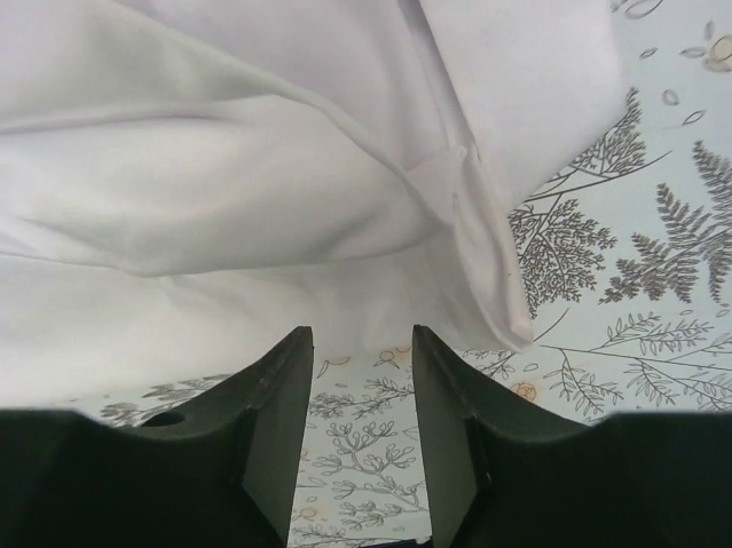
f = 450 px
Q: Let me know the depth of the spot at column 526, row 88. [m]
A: 0.150 metres.
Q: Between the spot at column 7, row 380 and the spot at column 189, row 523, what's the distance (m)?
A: 0.214 metres.
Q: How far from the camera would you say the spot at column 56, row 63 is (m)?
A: 0.137 metres.
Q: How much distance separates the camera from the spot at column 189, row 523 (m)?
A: 0.055 metres.
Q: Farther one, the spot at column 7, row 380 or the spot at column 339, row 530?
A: The spot at column 339, row 530.
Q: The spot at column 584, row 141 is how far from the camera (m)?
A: 0.157 metres.
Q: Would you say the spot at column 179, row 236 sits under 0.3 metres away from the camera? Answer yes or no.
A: Yes.
